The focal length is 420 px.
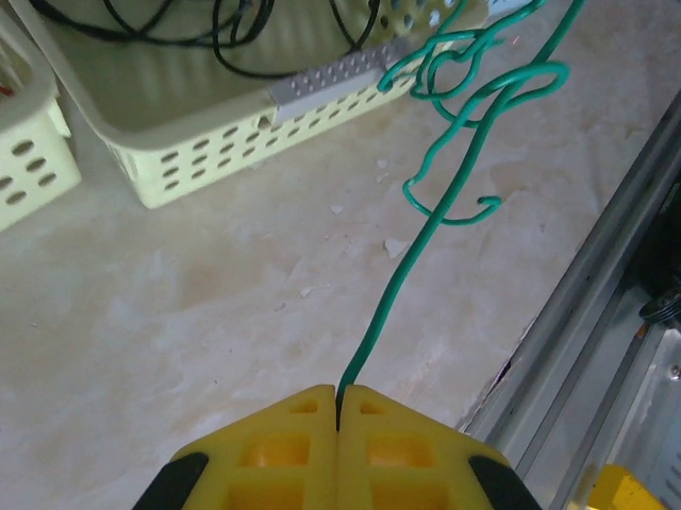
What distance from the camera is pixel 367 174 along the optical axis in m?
0.27

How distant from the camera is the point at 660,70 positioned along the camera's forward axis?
394 mm

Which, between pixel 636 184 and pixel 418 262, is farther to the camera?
pixel 636 184

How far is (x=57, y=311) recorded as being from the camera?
197 mm

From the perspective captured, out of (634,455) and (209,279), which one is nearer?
(209,279)

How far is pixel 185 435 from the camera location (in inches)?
7.78

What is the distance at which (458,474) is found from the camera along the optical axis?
2.36 inches

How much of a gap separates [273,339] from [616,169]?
0.31 meters

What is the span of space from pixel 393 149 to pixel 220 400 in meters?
0.19

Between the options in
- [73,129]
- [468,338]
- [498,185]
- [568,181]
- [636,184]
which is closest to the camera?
[73,129]

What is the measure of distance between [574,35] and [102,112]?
39.1 cm

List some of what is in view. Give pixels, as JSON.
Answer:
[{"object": "green cable", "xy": [396, 281]}]

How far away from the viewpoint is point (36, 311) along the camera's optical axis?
0.19 m

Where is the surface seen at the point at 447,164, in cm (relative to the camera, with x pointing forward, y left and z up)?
(28.8, -7.9, 6.5)

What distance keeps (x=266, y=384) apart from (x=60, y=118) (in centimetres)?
14.9

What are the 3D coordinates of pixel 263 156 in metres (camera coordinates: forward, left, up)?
(0.242, 0.041, 0.059)

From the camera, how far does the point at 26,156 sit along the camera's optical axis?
0.17 metres

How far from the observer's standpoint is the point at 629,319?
11.74 inches
